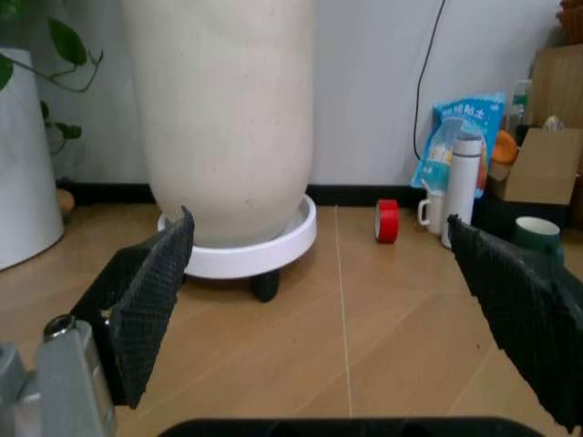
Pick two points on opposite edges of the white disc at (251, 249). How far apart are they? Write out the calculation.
Real size ≈ 29.0 cm
Edges: (194, 276), (315, 220)
Size in pixels = √((315 - 194)² + (276 - 220)²) = 133 px
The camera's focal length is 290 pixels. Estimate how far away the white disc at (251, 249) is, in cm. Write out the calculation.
Depth = focal length · real size / size in pixels = 290 · 29.0 / 133 = 63.2 cm
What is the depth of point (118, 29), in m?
1.019
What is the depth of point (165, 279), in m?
0.097
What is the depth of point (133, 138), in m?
1.117
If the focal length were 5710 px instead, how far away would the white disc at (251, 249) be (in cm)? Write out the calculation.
Depth = focal length · real size / size in pixels = 5710 · 29.0 / 133 = 1245.0 cm
